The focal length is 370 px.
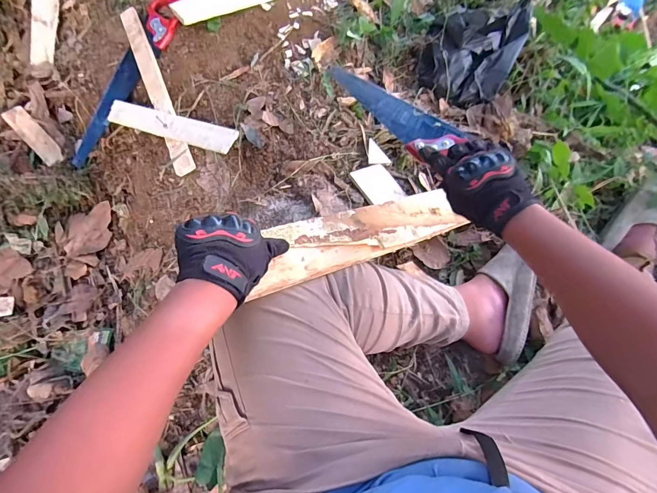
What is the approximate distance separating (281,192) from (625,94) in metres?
1.005

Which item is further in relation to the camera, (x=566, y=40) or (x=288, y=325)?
(x=566, y=40)

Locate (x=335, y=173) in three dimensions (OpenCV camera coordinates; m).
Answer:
(0.017, -0.164, 0.826)

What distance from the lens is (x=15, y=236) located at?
88.0 cm

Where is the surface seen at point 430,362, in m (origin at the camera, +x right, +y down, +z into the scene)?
(0.184, 0.209, 0.659)

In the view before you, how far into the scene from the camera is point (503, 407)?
0.555 m

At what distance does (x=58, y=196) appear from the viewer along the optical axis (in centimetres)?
91.5

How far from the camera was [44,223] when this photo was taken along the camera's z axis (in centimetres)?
88.4

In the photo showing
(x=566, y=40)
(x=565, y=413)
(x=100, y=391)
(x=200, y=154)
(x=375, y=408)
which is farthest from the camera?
(x=566, y=40)

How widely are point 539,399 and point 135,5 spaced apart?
1230mm

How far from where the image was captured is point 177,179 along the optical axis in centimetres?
75.9

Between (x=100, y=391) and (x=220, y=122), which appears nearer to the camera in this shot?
(x=100, y=391)

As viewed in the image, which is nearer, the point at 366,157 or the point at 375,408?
the point at 375,408

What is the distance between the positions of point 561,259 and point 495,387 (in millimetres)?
334

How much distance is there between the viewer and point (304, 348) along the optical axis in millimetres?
467

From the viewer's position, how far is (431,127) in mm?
654

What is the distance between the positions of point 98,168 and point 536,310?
103.5 cm

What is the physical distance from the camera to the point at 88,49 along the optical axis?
964mm

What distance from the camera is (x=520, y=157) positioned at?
2.922ft

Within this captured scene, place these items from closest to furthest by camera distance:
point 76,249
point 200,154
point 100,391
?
point 100,391 → point 200,154 → point 76,249

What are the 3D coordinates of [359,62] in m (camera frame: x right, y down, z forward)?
(0.079, -0.470, 0.949)

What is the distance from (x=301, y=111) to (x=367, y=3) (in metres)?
0.437

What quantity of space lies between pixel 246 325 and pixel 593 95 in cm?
125.5
